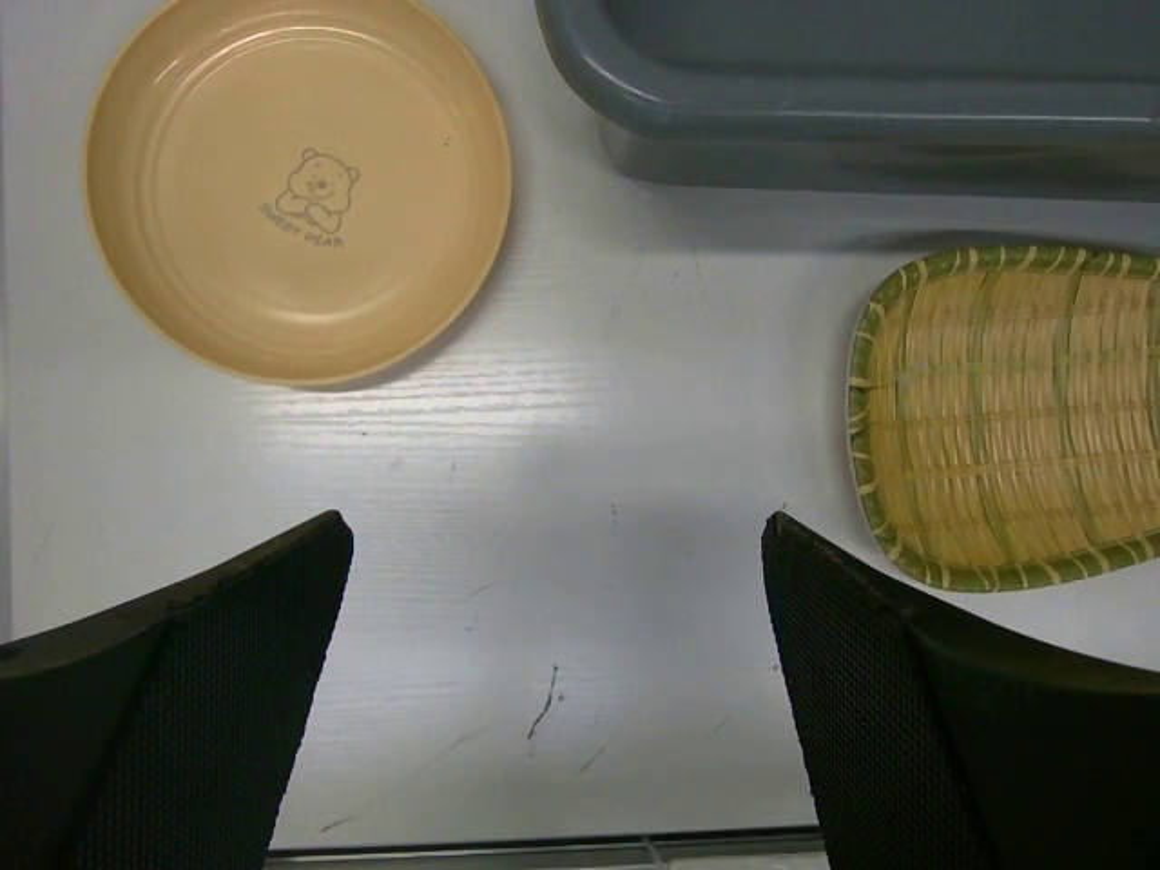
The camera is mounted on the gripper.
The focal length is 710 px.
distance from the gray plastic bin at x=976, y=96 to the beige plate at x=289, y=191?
approx. 29.5 cm
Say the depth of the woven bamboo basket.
approx. 36.5 cm
